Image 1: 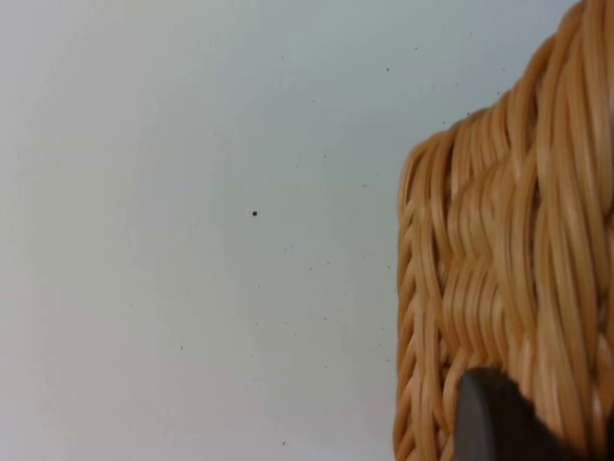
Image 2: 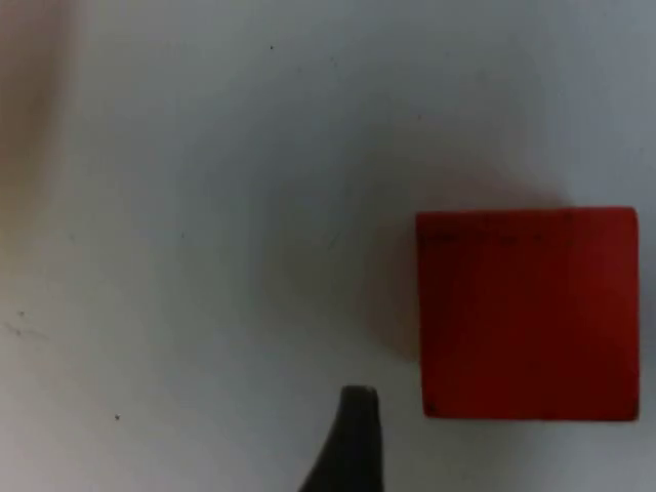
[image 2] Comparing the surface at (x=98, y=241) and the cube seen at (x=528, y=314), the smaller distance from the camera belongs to the cube seen at (x=528, y=314).
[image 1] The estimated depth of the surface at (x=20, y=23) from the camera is 253 mm.
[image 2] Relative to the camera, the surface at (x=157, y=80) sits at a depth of 206 mm.
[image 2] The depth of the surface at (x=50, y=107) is 212 mm.
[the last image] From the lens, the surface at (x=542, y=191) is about 190 mm away.
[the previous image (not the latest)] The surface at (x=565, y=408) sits 97 mm from the camera.
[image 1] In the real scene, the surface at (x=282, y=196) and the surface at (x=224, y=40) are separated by 80 mm, point to point.
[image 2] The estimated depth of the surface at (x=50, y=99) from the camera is 212 mm.
